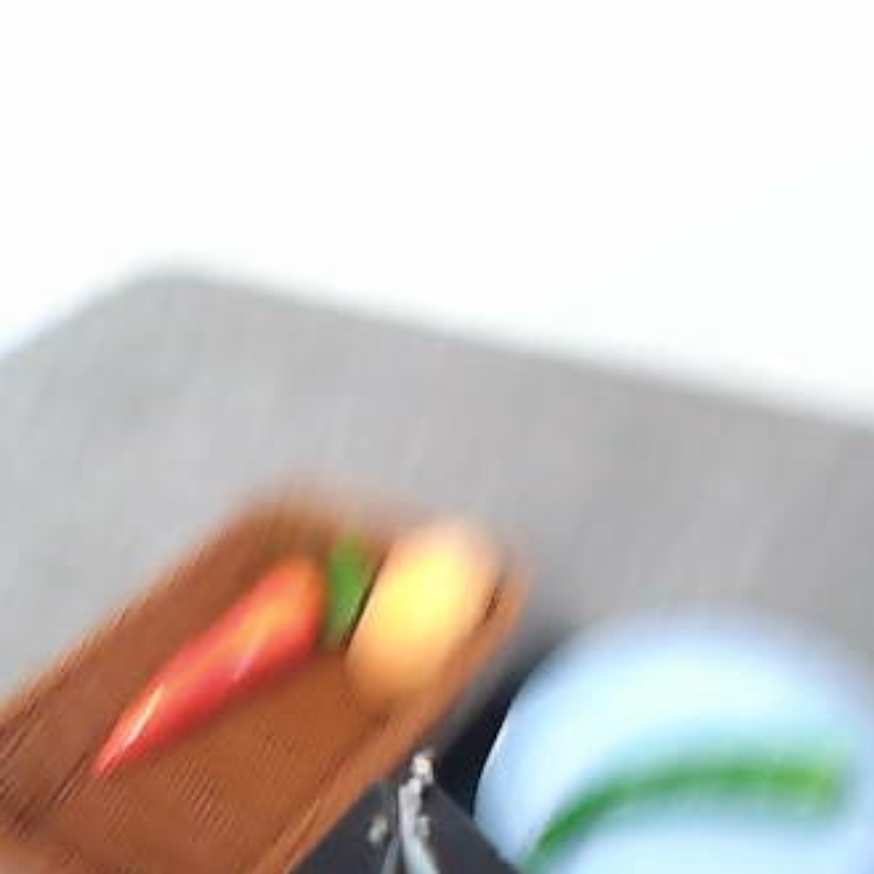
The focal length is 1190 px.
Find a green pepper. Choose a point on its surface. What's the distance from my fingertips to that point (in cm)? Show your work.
Where the fingertips would meet: at (410, 870), depth ~ 12.3 cm
Green pepper: at (790, 785), depth ~ 55.2 cm
Forward = object depth - fingertip depth = 55.2 - 12.3 = 42.9 cm
Right of the fingertips ~ 17.8 cm
Down from the fingertips ~ 6.3 cm
Total distance = sqrt(forward**2 + right**2 + down**2) = sqrt(42.9**2 + 17.8**2 + 6.3**2) = 46.9 cm
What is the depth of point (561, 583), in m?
0.73
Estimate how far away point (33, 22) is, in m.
1.00
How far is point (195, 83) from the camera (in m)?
0.96
